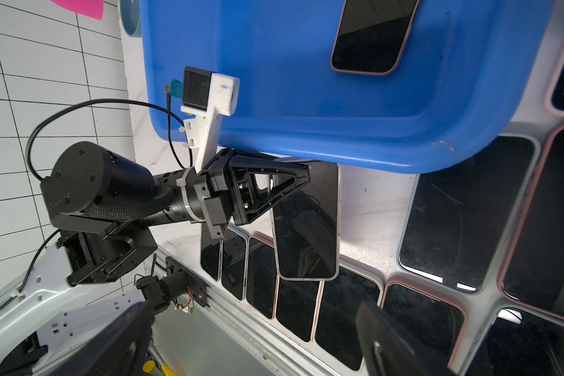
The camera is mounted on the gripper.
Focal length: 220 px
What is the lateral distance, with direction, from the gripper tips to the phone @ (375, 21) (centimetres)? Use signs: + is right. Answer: 12.3
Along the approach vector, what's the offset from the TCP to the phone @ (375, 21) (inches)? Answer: 8.4
